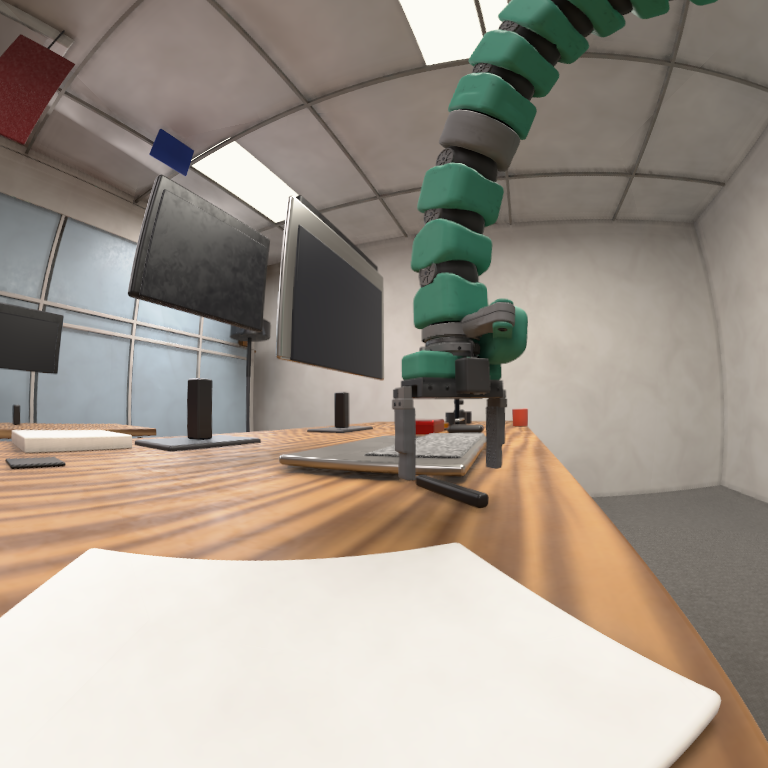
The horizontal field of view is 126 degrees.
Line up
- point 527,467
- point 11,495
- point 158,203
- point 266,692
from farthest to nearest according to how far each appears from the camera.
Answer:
1. point 158,203
2. point 527,467
3. point 11,495
4. point 266,692

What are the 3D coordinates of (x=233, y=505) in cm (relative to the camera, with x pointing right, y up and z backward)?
(-16.4, -13.3, -34.0)

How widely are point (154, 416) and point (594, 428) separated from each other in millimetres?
3961

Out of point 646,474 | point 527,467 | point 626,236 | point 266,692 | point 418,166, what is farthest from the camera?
point 626,236

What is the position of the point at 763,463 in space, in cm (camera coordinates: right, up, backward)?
(307.1, -64.3, -154.5)

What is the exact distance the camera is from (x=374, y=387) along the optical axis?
3.540 m

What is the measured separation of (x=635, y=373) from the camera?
2.635 meters

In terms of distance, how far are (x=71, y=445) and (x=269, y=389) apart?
3.536m

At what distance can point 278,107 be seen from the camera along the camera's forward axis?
1635 millimetres

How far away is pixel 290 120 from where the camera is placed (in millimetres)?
1771

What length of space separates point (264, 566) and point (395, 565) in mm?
78

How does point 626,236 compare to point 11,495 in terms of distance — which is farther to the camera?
point 626,236

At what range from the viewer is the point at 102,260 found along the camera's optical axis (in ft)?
6.784

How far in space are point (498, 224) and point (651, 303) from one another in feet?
5.706

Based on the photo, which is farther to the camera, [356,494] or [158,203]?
[158,203]

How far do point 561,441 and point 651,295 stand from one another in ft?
5.582

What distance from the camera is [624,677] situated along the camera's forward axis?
66 mm

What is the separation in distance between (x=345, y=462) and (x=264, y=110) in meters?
2.275

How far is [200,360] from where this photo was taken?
315.6cm

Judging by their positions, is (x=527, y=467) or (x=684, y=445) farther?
(x=684, y=445)

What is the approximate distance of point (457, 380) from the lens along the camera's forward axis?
1.157ft

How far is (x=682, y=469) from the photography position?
237.8cm

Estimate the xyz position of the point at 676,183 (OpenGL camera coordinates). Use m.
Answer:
(2.546, 1.745, -1.904)
